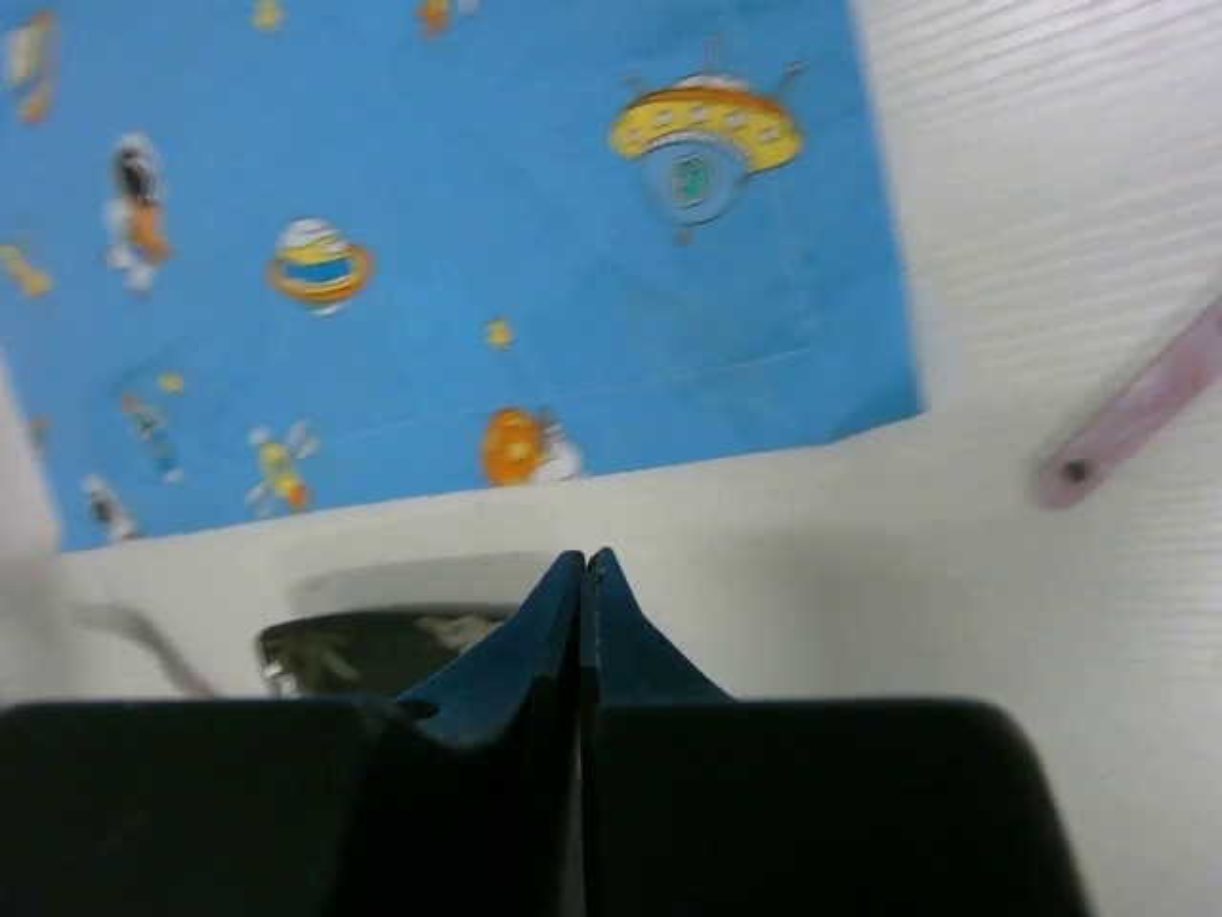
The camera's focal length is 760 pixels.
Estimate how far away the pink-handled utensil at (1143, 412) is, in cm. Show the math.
True span ≈ 1.2 cm
Opposite edges: (1122, 390), (1159, 429)
Span in pixels = √((1159 − 1122)² + (429 − 390)²) = 54 px
Distance = focal length × true span / span in pixels = 760 × 1.2 / 54 = 16.9 cm
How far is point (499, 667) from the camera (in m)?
0.087
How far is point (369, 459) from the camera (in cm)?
32.6
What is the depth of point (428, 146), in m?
0.262
